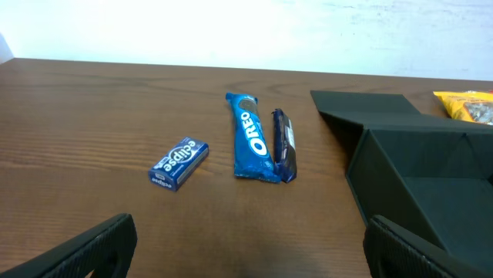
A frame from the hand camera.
To protect a centred gripper from the small blue Eclipse gum packet at (172, 171), on which side should a bumper pad go, left or right?
left
For a person standing opposite the camera and facing it, which side of the small blue Eclipse gum packet at (172, 171) is the blue Oreo packet at (254, 165) on from their point of view, right or left?
left
